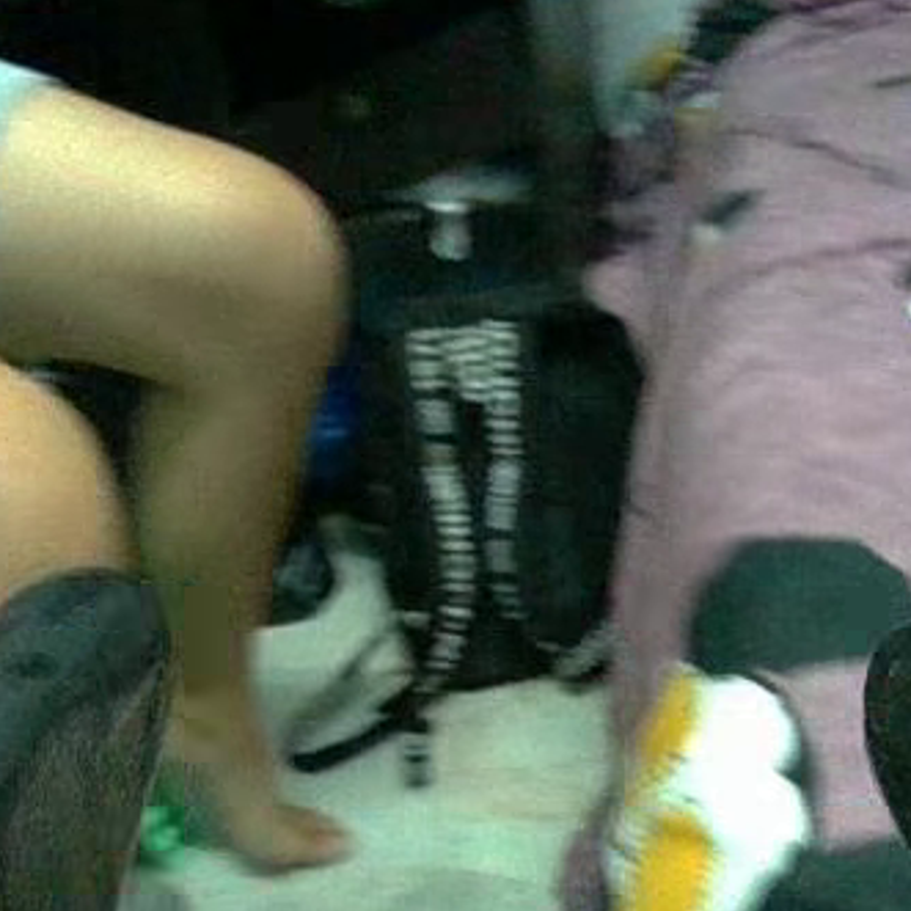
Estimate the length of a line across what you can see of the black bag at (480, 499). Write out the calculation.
Physical size ≈ 44.5 cm
Endpoints: (449, 689), (528, 216)
Apparent size = √((528 - 449)² + (689 - 216)²) = 480 px
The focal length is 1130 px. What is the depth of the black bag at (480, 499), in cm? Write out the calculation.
Distance = focal length × physical size / apparent size = 1130 × 44.5 / 480 = 104.8 cm
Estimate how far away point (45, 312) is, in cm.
61.2
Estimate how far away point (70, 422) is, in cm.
43.0
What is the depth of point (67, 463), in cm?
41.5
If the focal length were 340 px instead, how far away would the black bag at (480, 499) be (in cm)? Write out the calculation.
Distance = focal length × physical size / apparent size = 340 × 44.5 / 480 = 31.5 cm
